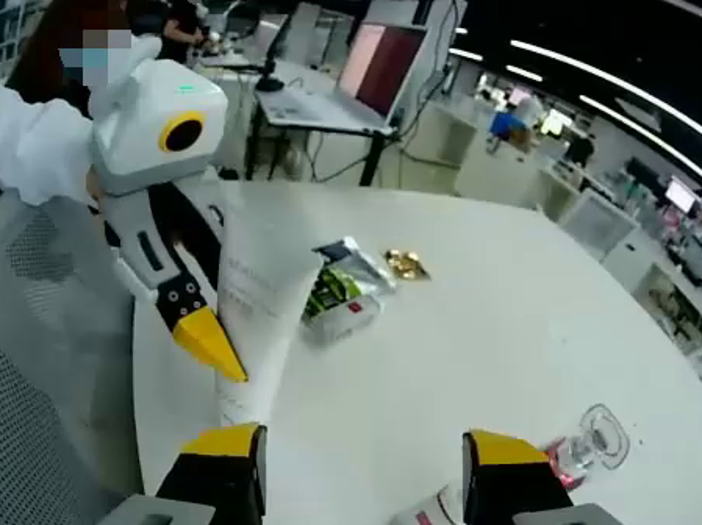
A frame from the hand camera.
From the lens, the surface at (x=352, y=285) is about 42.8 centimeters away.
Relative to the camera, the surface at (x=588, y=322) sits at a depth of 54.3 centimeters.
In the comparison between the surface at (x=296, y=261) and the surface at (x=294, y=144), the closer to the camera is the surface at (x=296, y=261).
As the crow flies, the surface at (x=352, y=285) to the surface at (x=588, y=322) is 50.3 centimeters.
